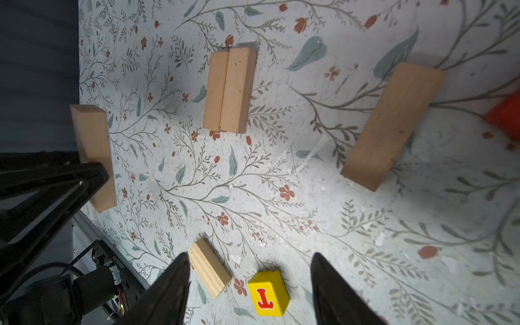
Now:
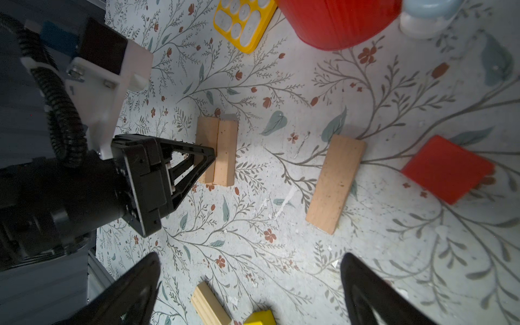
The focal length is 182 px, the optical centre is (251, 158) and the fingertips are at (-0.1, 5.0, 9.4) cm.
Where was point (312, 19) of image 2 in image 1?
out of view
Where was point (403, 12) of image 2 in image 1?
out of view
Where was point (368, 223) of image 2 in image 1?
[420, 181]
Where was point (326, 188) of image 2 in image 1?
[376, 135]
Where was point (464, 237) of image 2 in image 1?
out of view
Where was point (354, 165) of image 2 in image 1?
[423, 105]
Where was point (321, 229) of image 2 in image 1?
[358, 185]
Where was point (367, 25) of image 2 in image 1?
out of view
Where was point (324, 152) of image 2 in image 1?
[375, 92]
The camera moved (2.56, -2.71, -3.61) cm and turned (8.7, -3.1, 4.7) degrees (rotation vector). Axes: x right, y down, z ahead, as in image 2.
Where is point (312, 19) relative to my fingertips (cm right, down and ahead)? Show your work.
Match in image 1: out of view, so can't triangulate
Depth by eye ≈ 13.1 cm
Right of the camera ≈ 4.4 cm
Down from the camera ≈ -9.4 cm
Offset = (right, down, depth) - fingertips = (4.4, -9.4, 13.1) - (-0.1, 5.0, 9.4) = (4.5, -14.4, 3.7) cm
Between the fingers? no
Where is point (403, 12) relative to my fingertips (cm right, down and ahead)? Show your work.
Match in image 1: out of view, so can't triangulate
Depth by eye ≈ 12.5 cm
Right of the camera ≈ 10.5 cm
Down from the camera ≈ -9.4 cm
Offset = (right, down, depth) - fingertips = (10.5, -9.4, 12.5) - (-0.1, 5.0, 9.4) = (10.6, -14.4, 3.1) cm
Between the fingers? no
